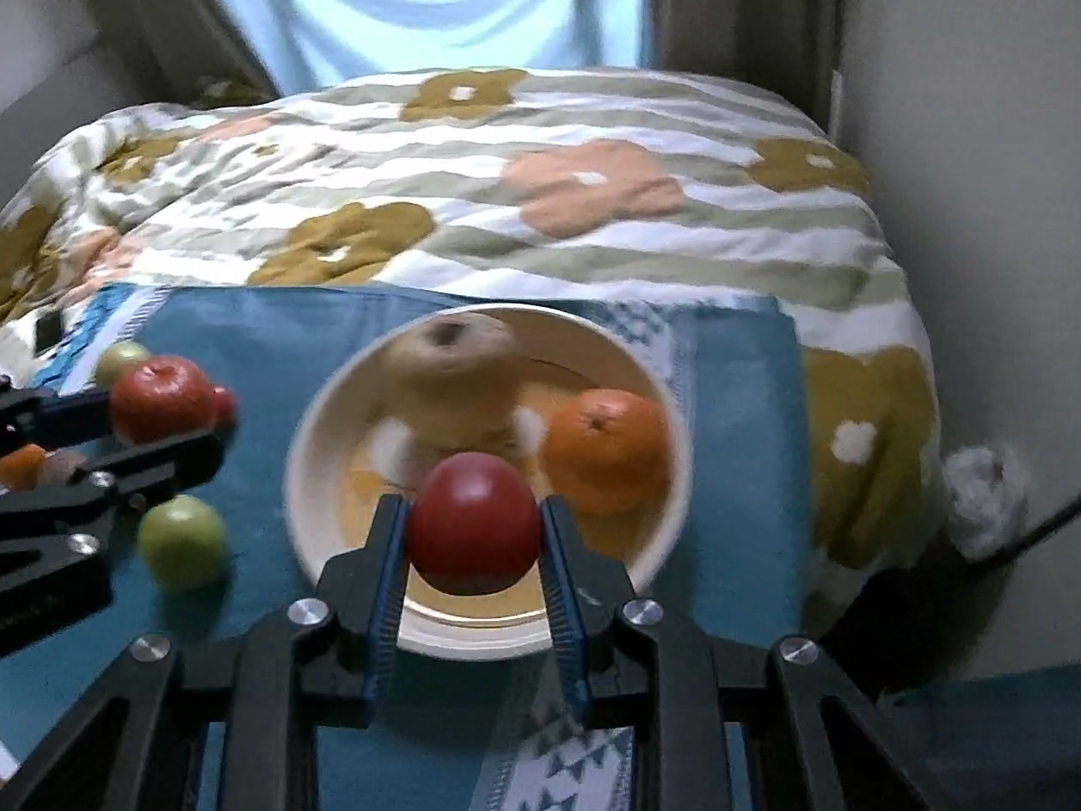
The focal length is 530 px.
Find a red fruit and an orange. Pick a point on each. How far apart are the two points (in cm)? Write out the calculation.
Red fruit: pixel (475, 534), depth ≈ 10.4 cm
Orange: pixel (604, 452), depth ≈ 22.0 cm
Difference across the image ≈ 5.7 cm
Depth difference = 22.0 − 10.4 = 11.6 cm
Straight-line distance = √(difference across the image² + depth difference²) = √(5.7² + 11.6²) = 12.9 cm
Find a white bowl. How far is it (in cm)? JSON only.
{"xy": [436, 623], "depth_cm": 22.2}
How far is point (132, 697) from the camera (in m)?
0.050
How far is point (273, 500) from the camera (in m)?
0.290
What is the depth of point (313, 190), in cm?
91.0
